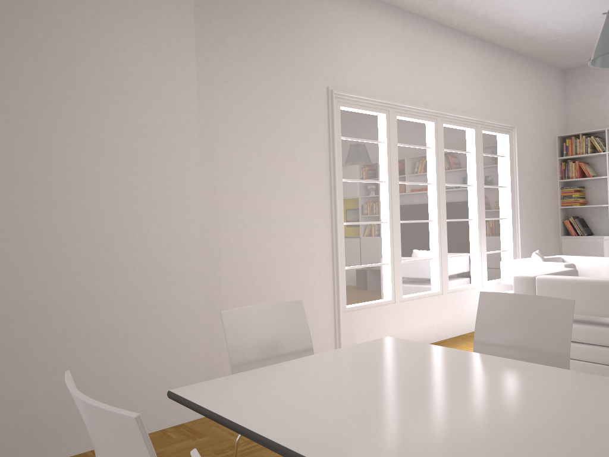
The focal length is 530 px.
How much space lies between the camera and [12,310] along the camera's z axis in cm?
289

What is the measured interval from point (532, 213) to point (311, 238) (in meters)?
3.99

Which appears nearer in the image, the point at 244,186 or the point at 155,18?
the point at 155,18

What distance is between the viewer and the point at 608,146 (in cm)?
717

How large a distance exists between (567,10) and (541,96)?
1916 millimetres

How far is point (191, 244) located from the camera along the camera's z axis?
142 inches

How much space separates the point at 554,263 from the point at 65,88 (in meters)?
4.63

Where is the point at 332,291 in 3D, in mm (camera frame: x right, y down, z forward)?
(251, 657, 4694)

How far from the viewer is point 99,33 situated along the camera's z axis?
3.24m

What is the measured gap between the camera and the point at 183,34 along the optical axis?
3611 mm

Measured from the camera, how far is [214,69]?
3972 mm

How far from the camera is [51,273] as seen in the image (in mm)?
3020

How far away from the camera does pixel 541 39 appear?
6532mm

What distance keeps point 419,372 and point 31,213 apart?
2273mm

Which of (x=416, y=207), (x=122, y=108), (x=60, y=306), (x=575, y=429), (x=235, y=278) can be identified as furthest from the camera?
(x=416, y=207)

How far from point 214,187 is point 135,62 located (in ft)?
3.40

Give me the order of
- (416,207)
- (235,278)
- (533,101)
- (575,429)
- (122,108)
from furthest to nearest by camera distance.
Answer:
(533,101)
(416,207)
(235,278)
(122,108)
(575,429)

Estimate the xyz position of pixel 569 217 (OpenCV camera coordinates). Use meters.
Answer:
(3.93, 0.00, 7.83)

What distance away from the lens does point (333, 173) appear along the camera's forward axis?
471 cm

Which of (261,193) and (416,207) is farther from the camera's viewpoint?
(416,207)

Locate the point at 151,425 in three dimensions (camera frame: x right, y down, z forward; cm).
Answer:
(-98, 133, 338)

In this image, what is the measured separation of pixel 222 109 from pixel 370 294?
2280 mm

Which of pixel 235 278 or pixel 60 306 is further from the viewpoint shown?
pixel 235 278
